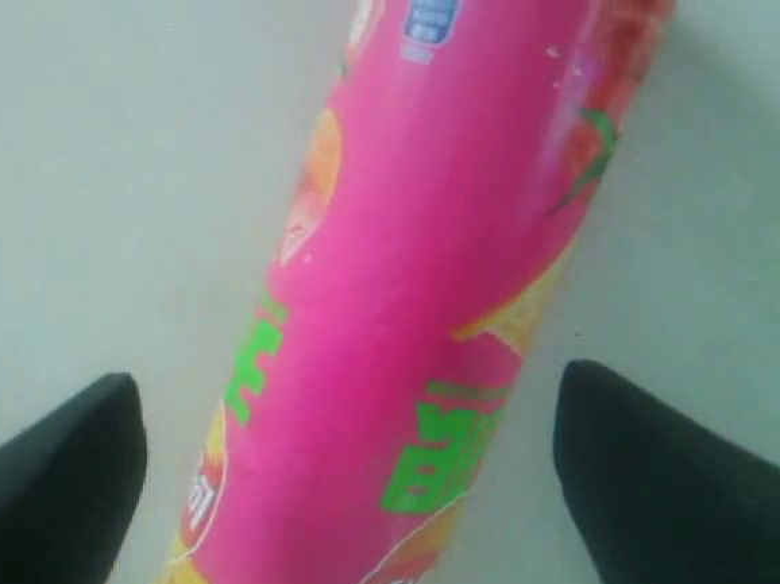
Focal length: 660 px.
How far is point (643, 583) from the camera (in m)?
0.084
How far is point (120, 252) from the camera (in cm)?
19.6
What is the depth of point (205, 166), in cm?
18.8
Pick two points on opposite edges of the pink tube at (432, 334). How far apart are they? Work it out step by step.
Actual span ≈ 5.3 cm
Opposite edges: (271, 267), (520, 371)
Span in pixels = √((520 - 271)² + (371 - 267)²) = 270 px
